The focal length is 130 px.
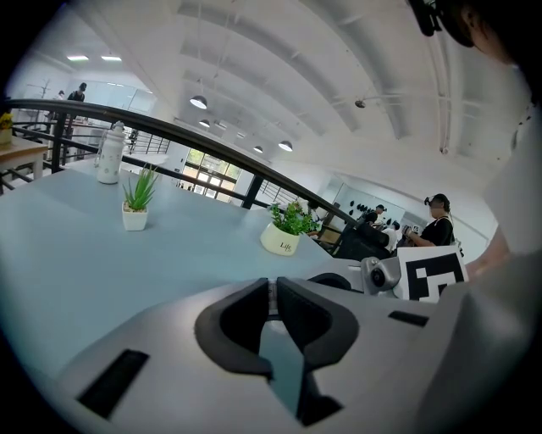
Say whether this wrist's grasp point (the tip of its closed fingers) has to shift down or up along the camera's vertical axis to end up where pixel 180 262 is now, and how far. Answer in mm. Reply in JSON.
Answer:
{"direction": "down", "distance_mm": 27}

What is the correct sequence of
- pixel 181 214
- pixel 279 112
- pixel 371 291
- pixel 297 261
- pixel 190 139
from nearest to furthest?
pixel 371 291, pixel 181 214, pixel 297 261, pixel 190 139, pixel 279 112

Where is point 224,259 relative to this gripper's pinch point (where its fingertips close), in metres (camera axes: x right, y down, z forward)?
(-0.112, 0.040, 0.157)

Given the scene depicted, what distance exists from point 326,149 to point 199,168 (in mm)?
5515

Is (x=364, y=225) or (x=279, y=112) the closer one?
(x=364, y=225)

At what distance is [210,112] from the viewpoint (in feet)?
12.868

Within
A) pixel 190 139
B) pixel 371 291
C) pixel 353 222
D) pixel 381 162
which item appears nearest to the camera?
pixel 371 291

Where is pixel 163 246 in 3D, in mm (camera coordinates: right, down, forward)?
(-211, 55, 201)

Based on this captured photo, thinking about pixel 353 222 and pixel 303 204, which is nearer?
pixel 303 204

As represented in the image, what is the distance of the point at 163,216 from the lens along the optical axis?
274mm

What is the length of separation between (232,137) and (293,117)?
289.0cm

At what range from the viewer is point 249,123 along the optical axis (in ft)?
14.457

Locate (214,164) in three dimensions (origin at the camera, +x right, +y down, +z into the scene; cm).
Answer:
(-265.5, -249.4, 540.0)

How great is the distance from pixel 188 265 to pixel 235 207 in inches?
18.19

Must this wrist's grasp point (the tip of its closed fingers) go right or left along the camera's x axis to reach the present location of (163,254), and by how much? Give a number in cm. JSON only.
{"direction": "left", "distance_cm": 20.5}

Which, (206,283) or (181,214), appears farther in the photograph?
(181,214)

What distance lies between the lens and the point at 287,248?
15.81 inches

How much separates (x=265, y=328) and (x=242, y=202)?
0.731 m

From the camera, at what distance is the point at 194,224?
0.326 m

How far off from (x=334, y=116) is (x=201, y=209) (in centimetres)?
452.3

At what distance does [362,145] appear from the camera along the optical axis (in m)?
3.298

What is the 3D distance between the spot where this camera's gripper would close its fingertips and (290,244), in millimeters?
297

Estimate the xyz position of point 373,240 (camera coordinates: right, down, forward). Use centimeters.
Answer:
(109.5, 24.3, 116.0)

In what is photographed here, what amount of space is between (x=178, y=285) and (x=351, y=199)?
243.27 inches

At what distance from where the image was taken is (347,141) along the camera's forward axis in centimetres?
363.6

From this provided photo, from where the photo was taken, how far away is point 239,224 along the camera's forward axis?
47.4 cm

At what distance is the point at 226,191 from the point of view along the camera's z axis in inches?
28.59
